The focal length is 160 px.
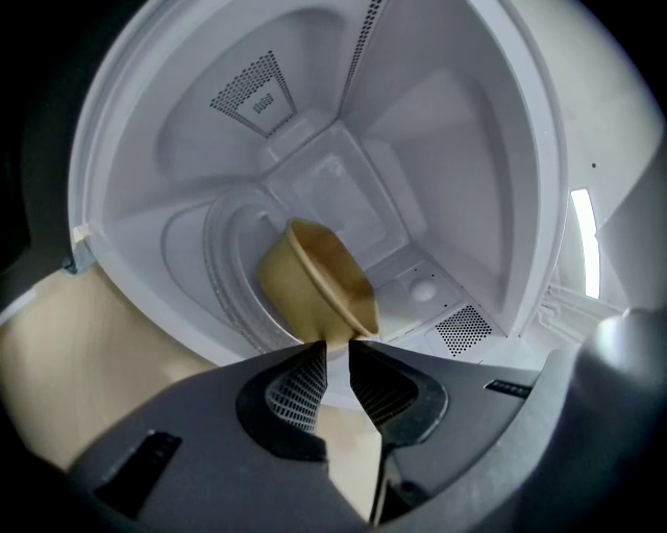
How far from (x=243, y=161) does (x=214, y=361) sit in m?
0.214

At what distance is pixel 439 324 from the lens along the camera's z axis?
175 millimetres

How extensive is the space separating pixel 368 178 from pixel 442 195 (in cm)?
15.8

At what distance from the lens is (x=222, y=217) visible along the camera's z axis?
11.3 cm

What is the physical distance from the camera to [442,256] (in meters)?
0.223

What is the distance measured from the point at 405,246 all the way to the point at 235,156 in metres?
0.337

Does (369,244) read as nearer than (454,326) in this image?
No

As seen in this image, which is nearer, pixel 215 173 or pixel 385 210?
pixel 215 173

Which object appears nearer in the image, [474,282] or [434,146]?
[434,146]

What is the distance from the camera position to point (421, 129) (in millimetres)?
110

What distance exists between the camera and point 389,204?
296 mm

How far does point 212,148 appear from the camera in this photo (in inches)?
3.73

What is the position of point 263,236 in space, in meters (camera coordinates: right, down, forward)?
(-0.074, -0.030, 0.152)

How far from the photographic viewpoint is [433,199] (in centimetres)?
17.4

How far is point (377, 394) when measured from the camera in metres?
0.071

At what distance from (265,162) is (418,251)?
1.036ft

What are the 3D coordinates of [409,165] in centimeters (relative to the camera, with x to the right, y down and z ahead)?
(9.6, -13.1, 17.3)
